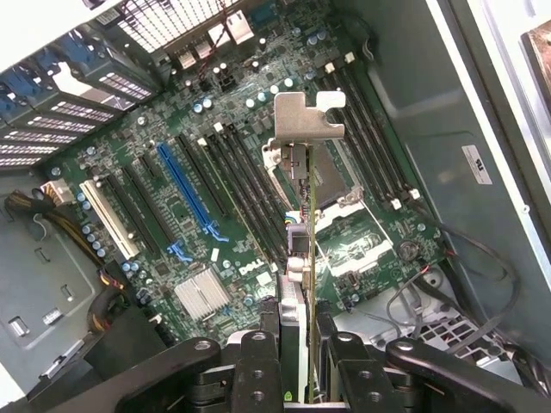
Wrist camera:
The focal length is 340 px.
**Question:** The spot at pixel <473, 132> nearer to the lens than the spot at pixel <233, 298>?
A: No
B: Yes
**Answer:** B

**Question:** The spot at pixel <462, 292> is further than the spot at pixel <20, 391> by how much?
A: 342mm
B: 166mm
**Answer:** B

**Question:** Depth estimate for the spot at pixel <343, 195>, please.
A: 173mm
B: 339mm
**Answer:** B

**Question:** In this picture, how far from the camera is the spot at pixel <111, 317>?
A: 139mm
B: 297mm
**Answer:** B

